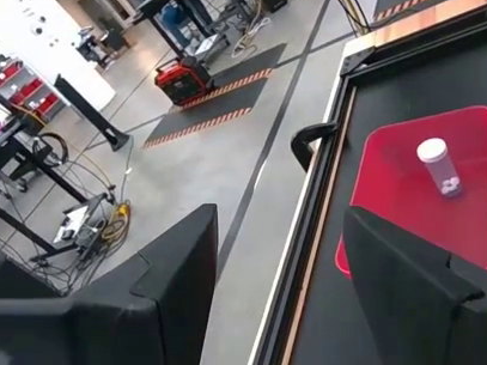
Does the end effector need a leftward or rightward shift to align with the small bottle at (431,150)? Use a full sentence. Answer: For alignment with the small bottle at (431,150), the direction of travel is right.
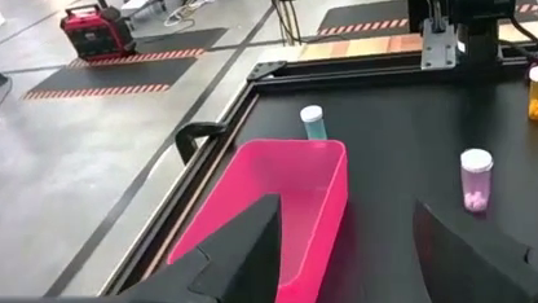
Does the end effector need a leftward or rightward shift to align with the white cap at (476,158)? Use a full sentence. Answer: For alignment with the white cap at (476,158), the direction of travel is right.
